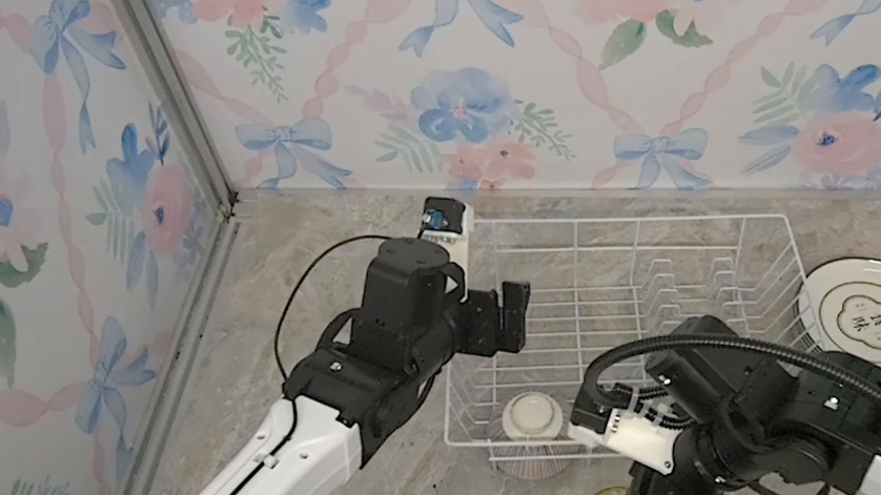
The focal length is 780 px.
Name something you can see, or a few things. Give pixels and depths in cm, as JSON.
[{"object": "clear cup white base", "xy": [525, 472], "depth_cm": 89.7}]
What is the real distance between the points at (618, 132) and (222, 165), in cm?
61.4
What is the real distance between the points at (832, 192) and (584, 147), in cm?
41.4
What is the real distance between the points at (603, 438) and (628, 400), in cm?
4.5
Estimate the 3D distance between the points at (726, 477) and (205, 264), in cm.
91.6
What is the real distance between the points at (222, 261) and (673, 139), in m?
0.704
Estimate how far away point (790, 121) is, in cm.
116.6
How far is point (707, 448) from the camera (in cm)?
59.9
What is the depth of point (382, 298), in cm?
59.9
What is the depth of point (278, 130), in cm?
117.6
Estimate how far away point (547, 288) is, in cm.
111.8
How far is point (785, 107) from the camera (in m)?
1.148
